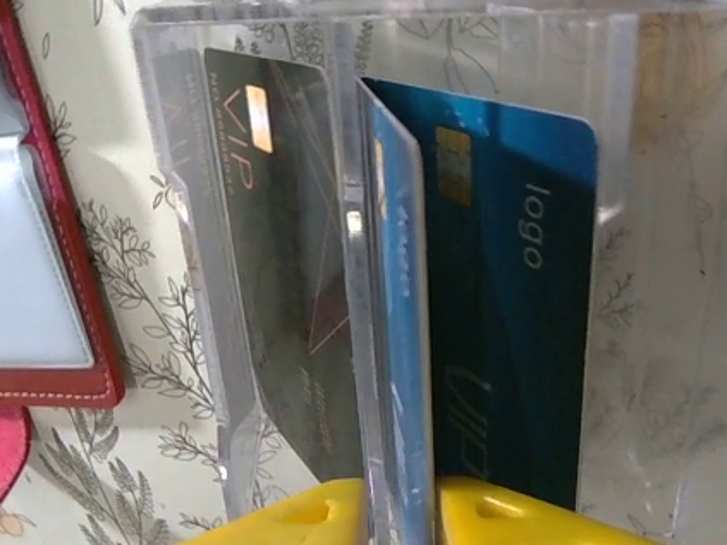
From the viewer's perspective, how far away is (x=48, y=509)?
224 millimetres

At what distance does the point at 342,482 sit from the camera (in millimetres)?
89

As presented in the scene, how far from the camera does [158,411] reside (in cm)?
19.1

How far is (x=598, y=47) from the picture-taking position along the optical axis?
0.119m

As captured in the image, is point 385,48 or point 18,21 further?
point 18,21

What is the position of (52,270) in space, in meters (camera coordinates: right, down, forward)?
(-0.077, -0.001, 0.169)

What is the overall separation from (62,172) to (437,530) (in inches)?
5.01

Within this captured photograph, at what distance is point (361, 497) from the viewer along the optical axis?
0.084m

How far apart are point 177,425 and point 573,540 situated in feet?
0.465

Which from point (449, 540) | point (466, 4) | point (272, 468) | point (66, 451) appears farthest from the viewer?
point (66, 451)

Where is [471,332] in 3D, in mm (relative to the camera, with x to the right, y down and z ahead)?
(16, 9, 98)

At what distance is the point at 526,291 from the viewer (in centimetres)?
8.7

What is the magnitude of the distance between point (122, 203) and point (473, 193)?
10.4 cm

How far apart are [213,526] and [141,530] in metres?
0.027

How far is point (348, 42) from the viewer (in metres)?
0.129

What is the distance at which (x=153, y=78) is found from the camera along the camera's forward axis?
0.476ft

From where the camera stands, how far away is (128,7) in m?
0.143

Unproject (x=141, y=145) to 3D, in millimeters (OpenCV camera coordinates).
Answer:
(-51, -29, 156)

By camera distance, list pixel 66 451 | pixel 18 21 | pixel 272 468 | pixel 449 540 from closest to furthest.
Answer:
1. pixel 449 540
2. pixel 18 21
3. pixel 272 468
4. pixel 66 451

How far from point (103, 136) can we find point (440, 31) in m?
0.083

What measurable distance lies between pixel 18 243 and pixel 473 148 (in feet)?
0.417

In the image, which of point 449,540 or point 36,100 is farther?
point 36,100
